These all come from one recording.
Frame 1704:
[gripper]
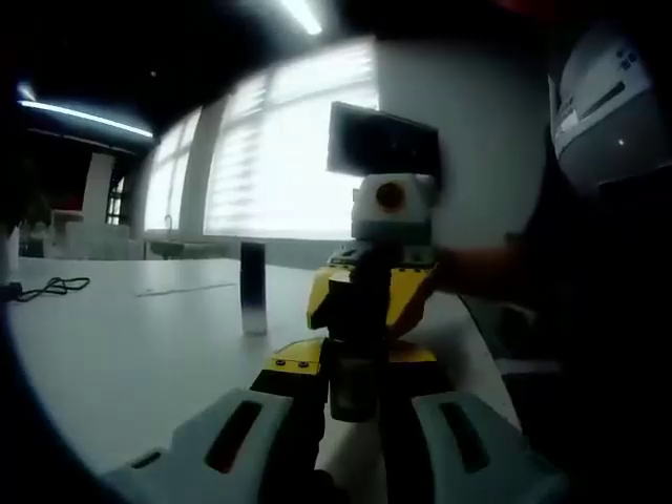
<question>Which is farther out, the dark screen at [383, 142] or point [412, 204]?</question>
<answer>dark screen at [383, 142]</answer>
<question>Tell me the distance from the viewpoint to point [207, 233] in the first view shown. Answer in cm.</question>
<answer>193.6</answer>
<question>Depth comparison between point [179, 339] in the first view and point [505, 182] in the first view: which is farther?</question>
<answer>point [505, 182] in the first view</answer>
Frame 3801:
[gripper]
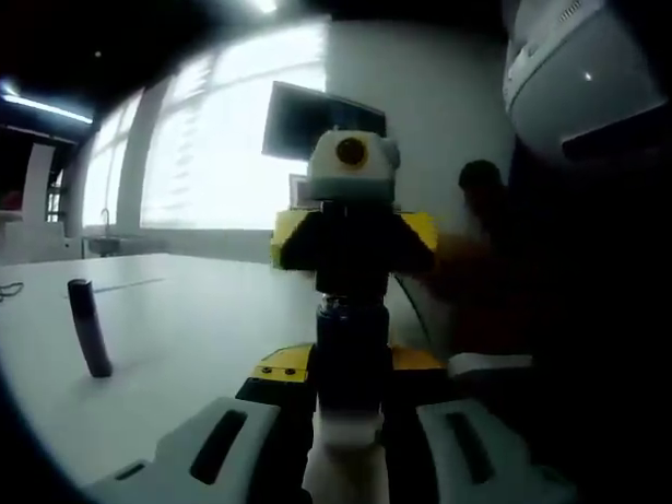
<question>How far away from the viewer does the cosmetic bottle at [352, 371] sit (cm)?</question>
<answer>9.3</answer>
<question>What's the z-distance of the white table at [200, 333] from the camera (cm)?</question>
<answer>24.2</answer>
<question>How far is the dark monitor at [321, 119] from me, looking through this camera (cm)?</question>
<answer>91.1</answer>
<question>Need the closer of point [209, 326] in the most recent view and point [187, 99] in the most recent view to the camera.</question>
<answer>point [209, 326] in the most recent view</answer>
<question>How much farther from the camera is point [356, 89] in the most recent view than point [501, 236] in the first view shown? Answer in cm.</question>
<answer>20.5</answer>
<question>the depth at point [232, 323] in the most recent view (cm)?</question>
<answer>28.6</answer>
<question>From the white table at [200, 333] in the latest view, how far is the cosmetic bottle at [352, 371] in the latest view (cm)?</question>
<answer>23.6</answer>
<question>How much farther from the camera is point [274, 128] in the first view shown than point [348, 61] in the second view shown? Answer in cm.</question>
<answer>50.2</answer>
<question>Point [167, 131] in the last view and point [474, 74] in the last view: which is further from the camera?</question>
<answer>point [167, 131] in the last view</answer>
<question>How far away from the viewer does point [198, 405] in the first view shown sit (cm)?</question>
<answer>10.4</answer>
